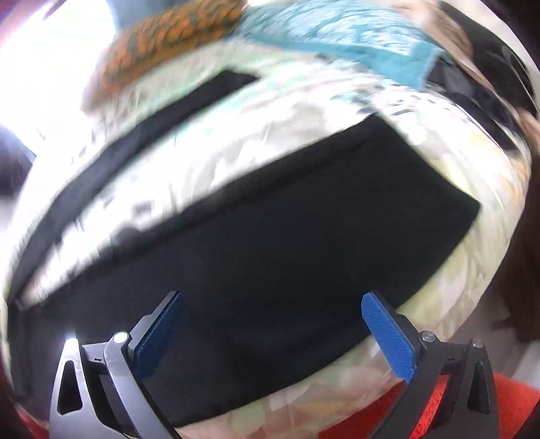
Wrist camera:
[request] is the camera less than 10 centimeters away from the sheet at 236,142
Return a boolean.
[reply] false
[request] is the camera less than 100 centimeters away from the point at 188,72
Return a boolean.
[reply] true
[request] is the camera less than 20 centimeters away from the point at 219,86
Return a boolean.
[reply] false
